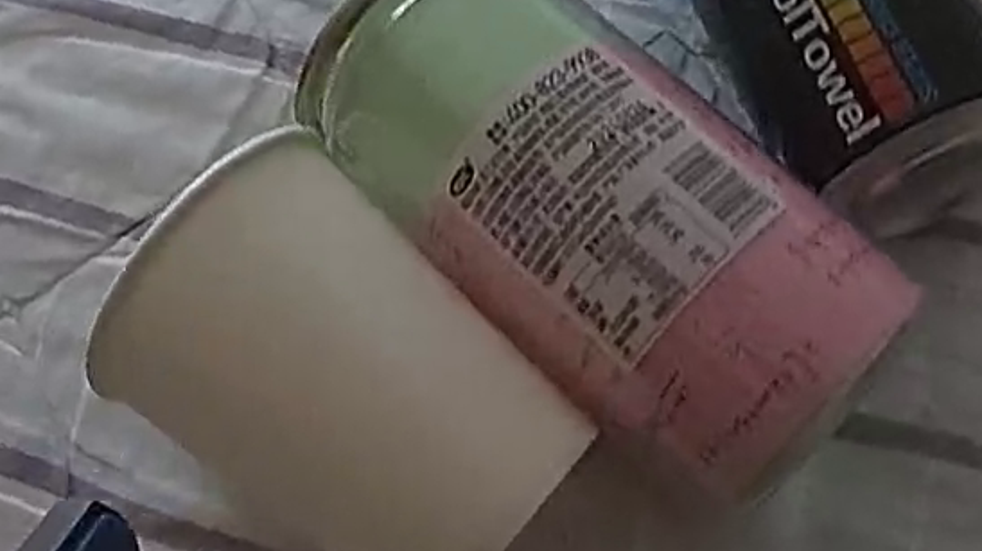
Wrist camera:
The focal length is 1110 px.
Starting at the green-and-pink can at column 614, row 230 and applying the offset to the white paper cup at column 327, row 374 twice, on which side of the white paper cup at column 327, row 374 do you land, right or left?
left
Suppose a bug flipped the camera feed horizontally. Would the white paper cup at column 327, row 374 then show up to the left or right of the green-and-pink can at column 614, row 230?
right
